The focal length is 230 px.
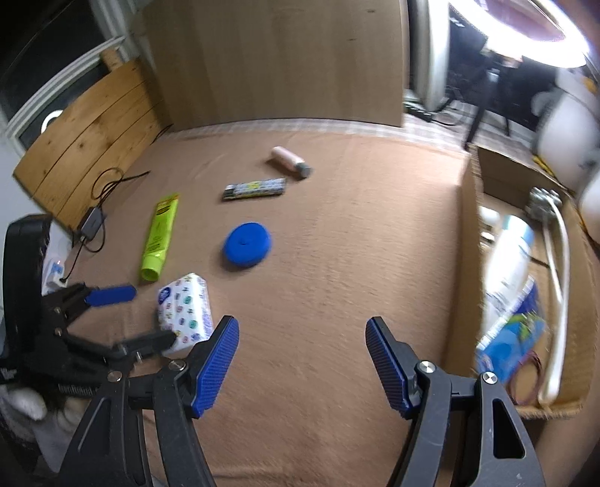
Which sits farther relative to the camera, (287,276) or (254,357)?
(287,276)

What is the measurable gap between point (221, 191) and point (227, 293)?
0.519ft

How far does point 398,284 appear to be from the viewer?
0.20 m

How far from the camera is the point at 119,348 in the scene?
4.26 inches

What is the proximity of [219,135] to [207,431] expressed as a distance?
1.599 feet

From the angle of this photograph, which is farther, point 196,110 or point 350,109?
point 196,110

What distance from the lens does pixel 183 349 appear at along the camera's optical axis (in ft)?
0.58

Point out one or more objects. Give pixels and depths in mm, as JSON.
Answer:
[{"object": "green tube", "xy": [159, 236], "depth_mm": 273}]

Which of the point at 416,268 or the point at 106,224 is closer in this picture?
the point at 416,268

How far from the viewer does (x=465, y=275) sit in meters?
0.17

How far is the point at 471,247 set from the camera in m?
0.16

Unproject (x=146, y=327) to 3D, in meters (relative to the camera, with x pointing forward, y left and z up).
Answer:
(0.224, 0.184, -0.081)

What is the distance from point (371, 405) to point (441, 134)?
1.337 ft

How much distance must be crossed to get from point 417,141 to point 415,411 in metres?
0.37

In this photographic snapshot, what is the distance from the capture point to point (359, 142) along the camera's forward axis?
12.10 inches

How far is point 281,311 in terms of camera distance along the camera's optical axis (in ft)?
0.68

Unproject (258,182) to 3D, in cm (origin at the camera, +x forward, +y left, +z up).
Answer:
(28.4, 5.4, 10.0)

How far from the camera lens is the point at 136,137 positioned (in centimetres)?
45.1
